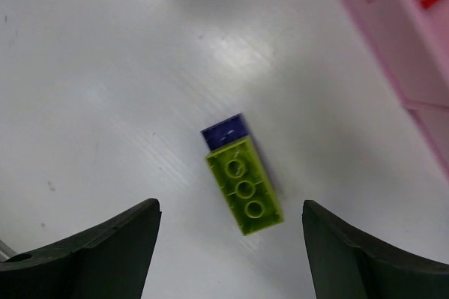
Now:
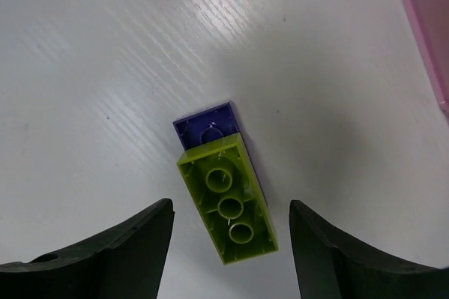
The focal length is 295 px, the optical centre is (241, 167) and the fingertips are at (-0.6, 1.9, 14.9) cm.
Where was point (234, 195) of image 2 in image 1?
[247, 180]
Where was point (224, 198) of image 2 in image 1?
[240, 182]
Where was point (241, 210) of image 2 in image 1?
[253, 191]
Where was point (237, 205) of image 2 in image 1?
[250, 187]
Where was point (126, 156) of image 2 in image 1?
[167, 161]
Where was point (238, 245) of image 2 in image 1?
[253, 219]
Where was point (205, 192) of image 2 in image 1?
[226, 180]
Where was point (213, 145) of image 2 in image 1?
[229, 144]
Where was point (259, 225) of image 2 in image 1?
[267, 201]
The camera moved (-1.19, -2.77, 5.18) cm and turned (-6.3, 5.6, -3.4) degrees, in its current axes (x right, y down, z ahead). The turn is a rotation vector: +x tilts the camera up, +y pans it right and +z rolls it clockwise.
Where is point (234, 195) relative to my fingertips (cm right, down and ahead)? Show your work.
In image 1: (247, 180)
Lens distortion: small
Without the rotation = (247, 180) rotated by (6.3, -5.6, 3.4) degrees = (218, 147)
Parallax in y = 147 - 195 = -48 px
Pixels from centre = 147 - 167 = -20 px
Depth = (focal length · move down - pixels from centre · move ahead) / parallax = (295 · (-2.77) - (-20) · 5.18) / (-48) = (-817.15 - (-103.6)) / (-48) = -713.55 / (-48) = 14.9 cm
Right of the camera = (x - centre x) · depth / focal length = (234 - 241) · 14.9 / 295 = -0.4 cm
Down from the camera = (y - centre y) · depth / focal length = (195 - 167) · 14.9 / 295 = 1.4 cm
Offset = (right, down, depth) - fingertips = (-0.4, 1.4, 14.9) - (-0.6, 1.9, 14.9) = (0.2, -0.5, 0.0) cm
Is that point where the fingertips would close? yes
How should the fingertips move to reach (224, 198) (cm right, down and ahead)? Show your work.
In image 1: (240, 182)
Lens distortion: small
Without the rotation = (240, 182) rotated by (6.3, -5.6, 3.4) degrees = (211, 149)
Parallax in y = 149 - 198 = -49 px
Pixels from centre = 149 - 167 = -18 px
Depth = (focal length · move down - pixels from centre · move ahead) / parallax = (295 · (-2.77) - (-18) · 5.18) / (-49) = (-817.15 - (-93.24)) / (-49) = -723.91 / (-49) = 14.8 cm
Right of the camera = (x - centre x) · depth / focal length = (224 - 241) · 14.8 / 295 = -0.9 cm
Down from the camera = (y - centre y) · depth / focal length = (198 - 167) · 14.8 / 295 = 1.6 cm
Offset = (right, down, depth) - fingertips = (-0.9, 1.6, 14.8) - (-0.6, 1.9, 14.9) = (-0.3, -0.3, -0.1) cm
Is that point where the fingertips would close? yes
